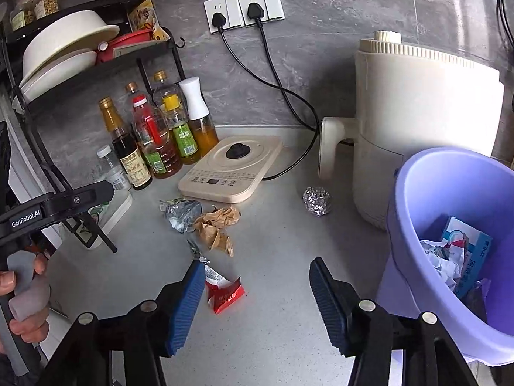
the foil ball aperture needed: 43 mm
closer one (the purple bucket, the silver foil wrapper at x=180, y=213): the purple bucket
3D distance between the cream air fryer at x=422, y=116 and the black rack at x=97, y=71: 504 mm
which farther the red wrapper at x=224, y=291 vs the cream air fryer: the red wrapper
